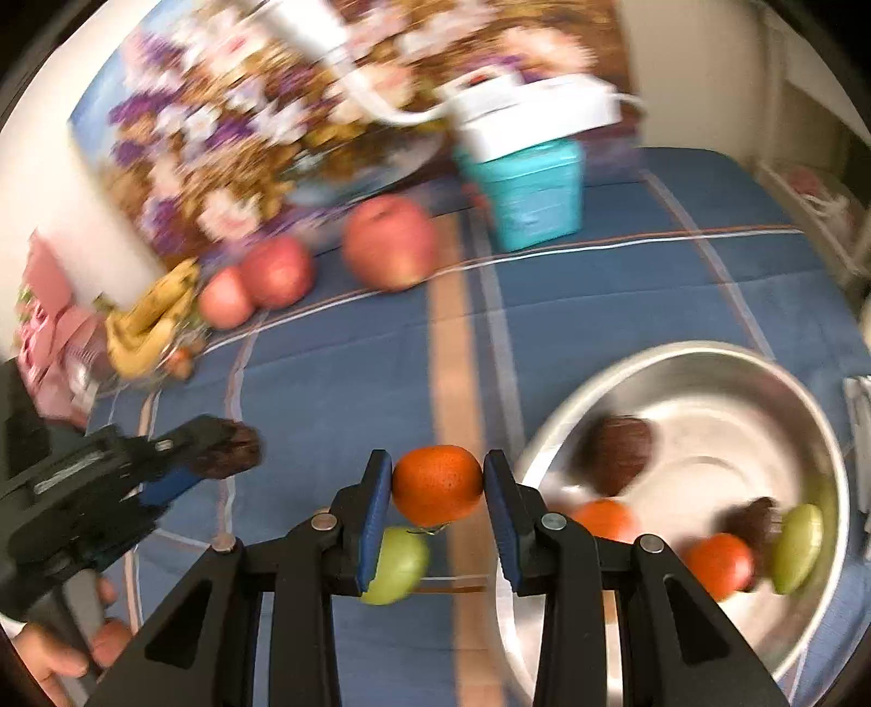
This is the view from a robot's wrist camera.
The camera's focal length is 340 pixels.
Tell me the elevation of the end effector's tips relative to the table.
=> ~6.2 centimeters
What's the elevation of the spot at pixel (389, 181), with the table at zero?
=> ~4.0 centimeters
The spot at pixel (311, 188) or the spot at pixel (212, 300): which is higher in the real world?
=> the spot at pixel (311, 188)
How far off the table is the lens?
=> ~18.8 centimeters
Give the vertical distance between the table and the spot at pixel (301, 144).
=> ~11.1 centimeters
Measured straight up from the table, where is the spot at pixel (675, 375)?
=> ~1.7 centimeters
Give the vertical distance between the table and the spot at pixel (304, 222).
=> ~3.4 centimeters
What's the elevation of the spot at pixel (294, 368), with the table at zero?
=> ~0.0 centimeters
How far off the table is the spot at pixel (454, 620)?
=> ~0.0 centimeters
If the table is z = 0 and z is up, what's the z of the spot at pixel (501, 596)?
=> ~3.0 centimeters
